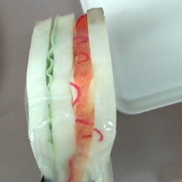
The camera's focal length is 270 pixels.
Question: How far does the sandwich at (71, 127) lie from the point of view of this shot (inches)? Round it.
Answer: 5 in.

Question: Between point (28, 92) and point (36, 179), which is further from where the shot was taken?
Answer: Point (36, 179).

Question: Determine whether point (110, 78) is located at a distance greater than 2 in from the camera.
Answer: Yep.

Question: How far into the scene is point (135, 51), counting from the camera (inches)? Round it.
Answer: 14 in.

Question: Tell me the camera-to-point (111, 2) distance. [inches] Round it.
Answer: 13 in.

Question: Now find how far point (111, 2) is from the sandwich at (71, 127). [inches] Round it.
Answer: 9 in.

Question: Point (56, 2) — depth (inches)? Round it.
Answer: 13 in.

